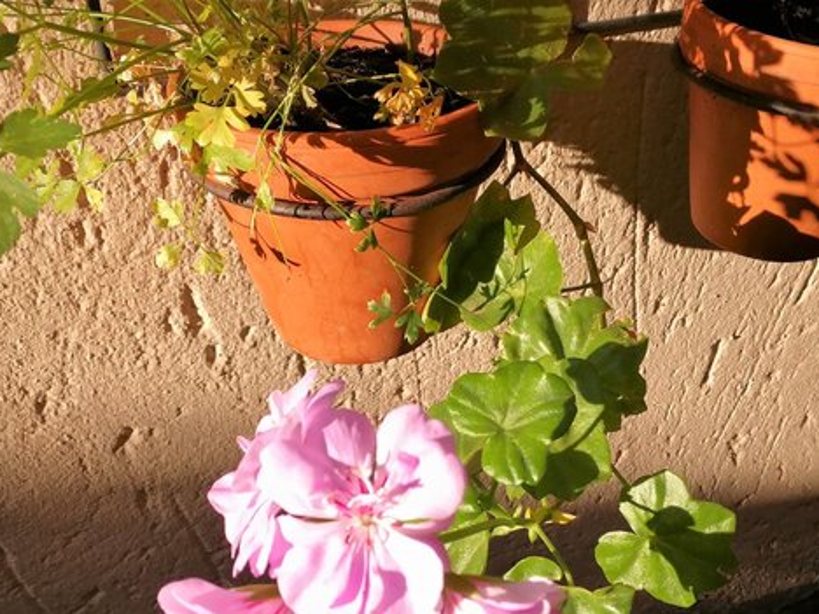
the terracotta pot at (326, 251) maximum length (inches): 6
